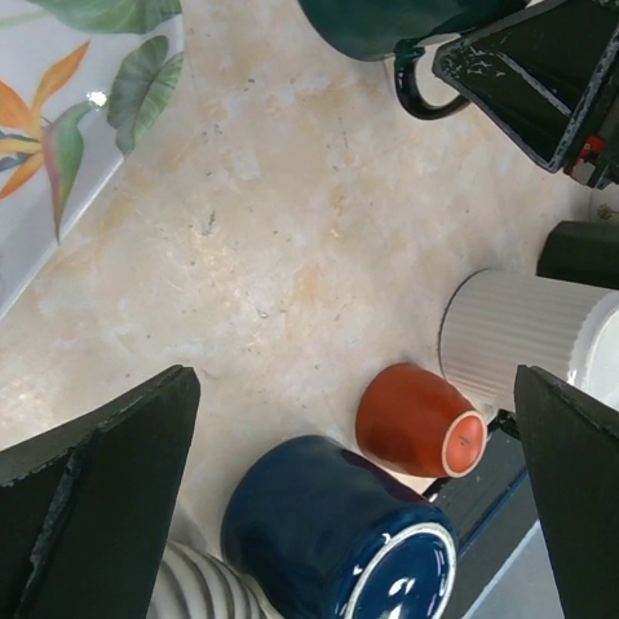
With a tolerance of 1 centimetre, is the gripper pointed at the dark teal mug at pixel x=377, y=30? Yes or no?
no

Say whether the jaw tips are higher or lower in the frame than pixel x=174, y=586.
higher

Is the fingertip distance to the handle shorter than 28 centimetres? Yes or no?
yes

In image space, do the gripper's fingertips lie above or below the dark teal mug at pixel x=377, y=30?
below

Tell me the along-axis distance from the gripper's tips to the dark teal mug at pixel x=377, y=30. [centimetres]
17.1 centimetres

